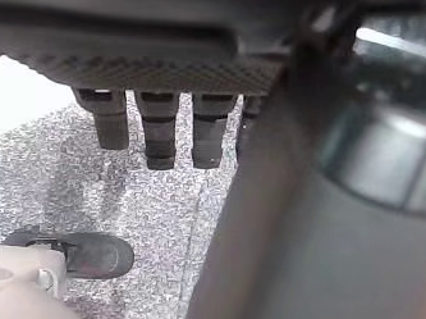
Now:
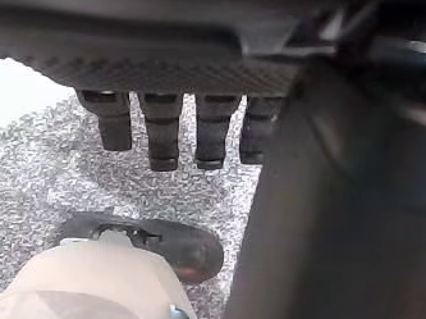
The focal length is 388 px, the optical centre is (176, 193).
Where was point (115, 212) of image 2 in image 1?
[42, 230]
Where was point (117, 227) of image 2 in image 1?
[43, 241]
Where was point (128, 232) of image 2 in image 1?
[53, 244]
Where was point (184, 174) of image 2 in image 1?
[96, 191]
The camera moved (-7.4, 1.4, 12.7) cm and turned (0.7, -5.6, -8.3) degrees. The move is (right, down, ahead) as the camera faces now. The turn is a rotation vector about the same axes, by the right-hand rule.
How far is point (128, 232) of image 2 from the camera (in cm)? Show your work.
In image 1: (53, 244)
Lens distortion: small
Without the rotation = (53, 244) rotated by (-0.7, 5.6, 8.3) degrees = (87, 232)
Disparity in x = 87 - 128 = -41 px
Pixels from centre = 87 - 176 = -89 px
Depth = (focal length × move right - pixels from centre × move ahead) / disparity = (388 × (-7.4) - (-89) × 12.7) / (-41) = (-2871.2 - (-1130.3)) / (-41) = -1740.9 / (-41) = 42.5 cm
